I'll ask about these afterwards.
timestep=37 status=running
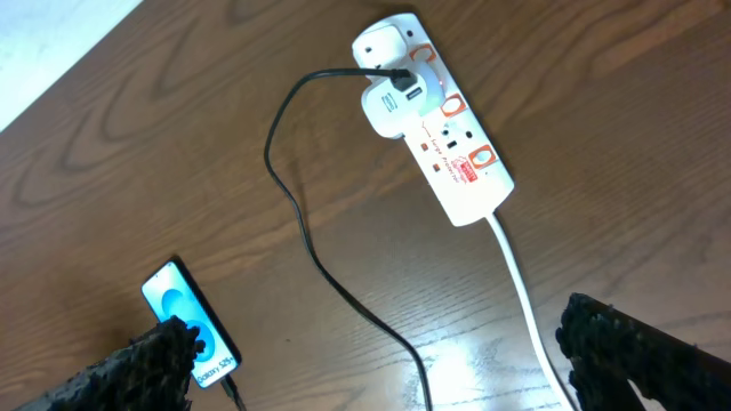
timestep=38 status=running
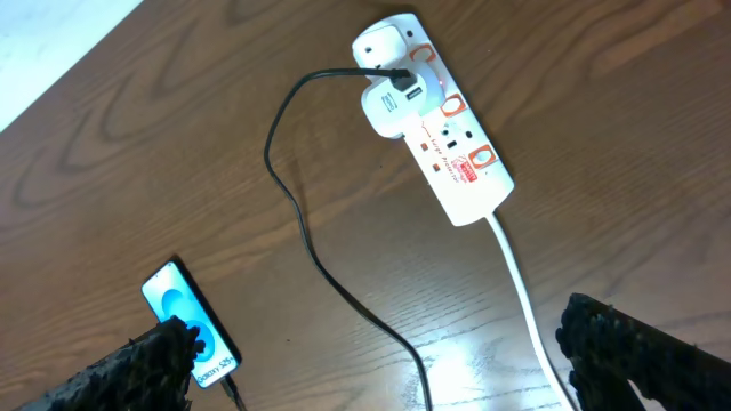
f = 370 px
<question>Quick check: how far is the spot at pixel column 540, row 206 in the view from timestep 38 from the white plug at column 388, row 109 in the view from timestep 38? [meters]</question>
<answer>0.167 metres</answer>
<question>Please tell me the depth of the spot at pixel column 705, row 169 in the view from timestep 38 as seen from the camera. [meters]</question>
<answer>0.303 metres</answer>
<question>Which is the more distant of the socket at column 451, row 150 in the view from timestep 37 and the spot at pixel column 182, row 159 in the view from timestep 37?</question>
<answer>the spot at pixel column 182, row 159 in the view from timestep 37</answer>
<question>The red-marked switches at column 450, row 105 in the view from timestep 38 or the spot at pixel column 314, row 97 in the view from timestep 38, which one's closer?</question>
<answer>the red-marked switches at column 450, row 105 in the view from timestep 38</answer>
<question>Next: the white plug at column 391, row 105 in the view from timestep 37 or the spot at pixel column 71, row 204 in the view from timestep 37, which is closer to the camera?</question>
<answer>the white plug at column 391, row 105 in the view from timestep 37</answer>
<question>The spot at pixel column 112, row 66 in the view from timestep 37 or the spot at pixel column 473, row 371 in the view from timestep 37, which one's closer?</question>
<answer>the spot at pixel column 473, row 371 in the view from timestep 37</answer>
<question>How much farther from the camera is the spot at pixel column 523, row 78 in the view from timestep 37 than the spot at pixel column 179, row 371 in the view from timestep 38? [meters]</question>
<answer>0.251 metres</answer>
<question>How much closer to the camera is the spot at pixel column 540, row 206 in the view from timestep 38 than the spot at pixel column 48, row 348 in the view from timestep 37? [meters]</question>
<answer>0.213 metres</answer>
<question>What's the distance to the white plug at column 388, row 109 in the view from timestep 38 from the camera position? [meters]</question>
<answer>0.317 metres</answer>
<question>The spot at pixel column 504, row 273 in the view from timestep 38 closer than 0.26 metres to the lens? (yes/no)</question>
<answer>no</answer>
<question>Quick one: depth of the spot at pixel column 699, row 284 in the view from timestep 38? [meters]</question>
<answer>0.311 metres</answer>
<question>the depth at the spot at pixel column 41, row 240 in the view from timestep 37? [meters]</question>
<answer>0.541 metres</answer>
